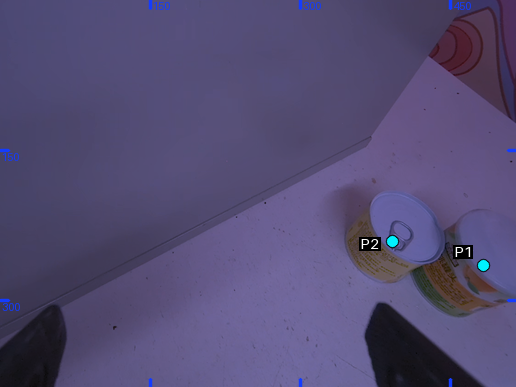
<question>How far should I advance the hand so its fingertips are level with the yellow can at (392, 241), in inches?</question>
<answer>Approximately 6.7 inches.</answer>
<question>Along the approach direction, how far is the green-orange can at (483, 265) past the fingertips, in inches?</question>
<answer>Approximately 5.3 inches.</answer>
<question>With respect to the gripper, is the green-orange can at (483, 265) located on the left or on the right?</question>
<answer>Right.</answer>
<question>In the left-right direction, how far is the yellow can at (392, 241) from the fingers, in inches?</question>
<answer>7.0 inches right.</answer>
